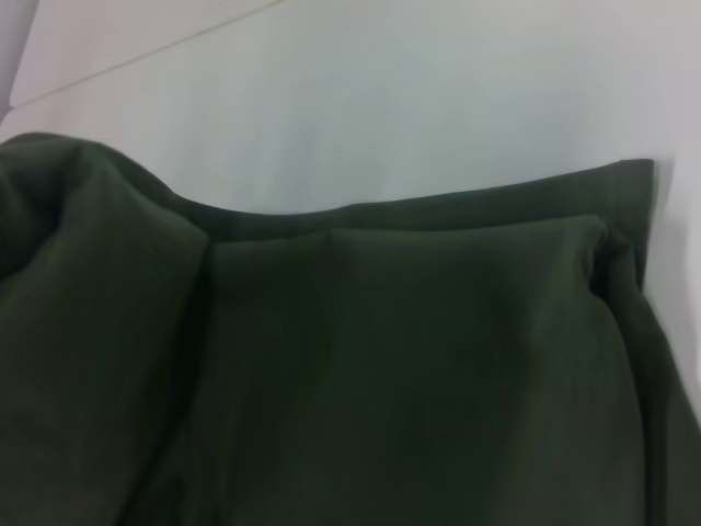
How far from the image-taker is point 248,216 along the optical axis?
44.3 cm

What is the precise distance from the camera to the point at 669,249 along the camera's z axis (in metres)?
0.273

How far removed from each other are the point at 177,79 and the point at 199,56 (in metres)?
0.030

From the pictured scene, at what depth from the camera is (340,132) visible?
42.3 cm

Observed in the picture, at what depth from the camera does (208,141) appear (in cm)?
51.8

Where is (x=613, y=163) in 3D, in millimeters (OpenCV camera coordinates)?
(113, -45, 295)

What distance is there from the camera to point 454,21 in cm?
39.0

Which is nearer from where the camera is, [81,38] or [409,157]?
[409,157]

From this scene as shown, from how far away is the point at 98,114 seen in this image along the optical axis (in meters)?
0.672

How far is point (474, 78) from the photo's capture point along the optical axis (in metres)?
0.367

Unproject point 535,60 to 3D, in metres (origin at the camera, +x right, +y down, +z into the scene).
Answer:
(0.092, -0.105, 0.344)

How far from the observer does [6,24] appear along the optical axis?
2.877ft

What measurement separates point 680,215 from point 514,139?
0.307ft

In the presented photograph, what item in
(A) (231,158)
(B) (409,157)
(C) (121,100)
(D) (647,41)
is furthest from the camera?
(C) (121,100)

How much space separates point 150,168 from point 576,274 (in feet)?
1.306

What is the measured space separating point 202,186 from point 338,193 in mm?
145

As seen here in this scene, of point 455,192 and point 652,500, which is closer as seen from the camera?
point 652,500

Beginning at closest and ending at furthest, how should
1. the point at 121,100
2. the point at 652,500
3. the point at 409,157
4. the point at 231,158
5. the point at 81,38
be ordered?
1. the point at 652,500
2. the point at 409,157
3. the point at 231,158
4. the point at 121,100
5. the point at 81,38

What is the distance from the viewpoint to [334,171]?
0.415 m

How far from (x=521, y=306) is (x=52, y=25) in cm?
77.3

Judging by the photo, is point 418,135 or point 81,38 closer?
point 418,135

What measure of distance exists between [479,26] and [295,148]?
0.143 m

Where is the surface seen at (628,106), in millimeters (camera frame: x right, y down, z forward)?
(123, -72, 304)
